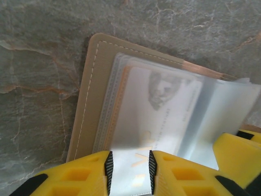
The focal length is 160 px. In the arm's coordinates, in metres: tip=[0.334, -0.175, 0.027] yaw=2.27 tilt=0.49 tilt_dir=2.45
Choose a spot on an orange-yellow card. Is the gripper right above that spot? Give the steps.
Orange-yellow card: pixel (123, 106)
Where the gripper would land: (125, 151)
Gap right in the picture ≈ 0.001 m
Gap up in the picture ≈ 0.029 m
Picture right, in the arm's axes = (cos(yaw), sin(yaw)) = (cos(2.27), sin(2.27)) = (-0.644, 0.765)
Picture up, in the arm's axes = (-sin(yaw), cos(yaw)) = (-0.765, -0.644)
Move = gap right × picture right + gap up × picture up = 0.001 × (-0.644, 0.765) + 0.029 × (-0.765, -0.644) = (-0.023, -0.018) m
New position = tip + move = (0.334, -0.175) + (-0.023, -0.018) = (0.311, -0.193) m
Distance to move = √((-0.023)² + (-0.018)²) = 0.029 m
Lined up (within 0.02 m)? 0.029 ≥ 0.02, so no
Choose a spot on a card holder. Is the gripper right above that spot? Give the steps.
Card holder: pixel (87, 94)
Where the gripper would land: (125, 151)
Gap right in the picture ≈ -0.017 m
Gap up in the picture ≈ 0.038 m
Picture right, in the arm's axes = (cos(yaw), sin(yaw)) = (cos(2.27), sin(2.27)) = (-0.644, 0.765)
Picture up, in the arm's axes = (-sin(yaw), cos(yaw)) = (-0.765, -0.644)
Move = gap right × picture right + gap up × picture up = -0.017 × (-0.644, 0.765) + 0.038 × (-0.765, -0.644) = (-0.018, -0.037) m
New position = tip + move = (0.334, -0.175) + (-0.018, -0.037) = (0.316, -0.212) m
Distance to move = √((-0.018)² + (-0.037)²) = 0.041 m
Lined up (within 0.02 m)? 0.041 ≥ 0.02, so no
